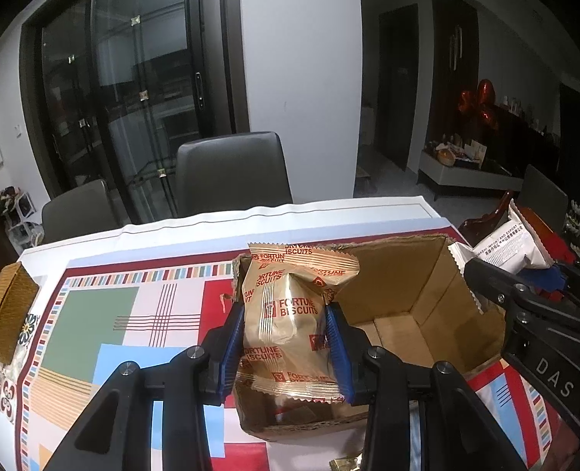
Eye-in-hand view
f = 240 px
Let me know the depth of the spot at (x=271, y=351).
9.1 centimetres
the depth at the spot at (x=163, y=127)?
113.5 centimetres
How far is the spot at (x=348, y=88) from me, looking through this camera?
104.5 centimetres
Is the spot at (x=342, y=231) further away from the camera than the spot at (x=320, y=133)? Write 1 for yes and 0 for no.
0
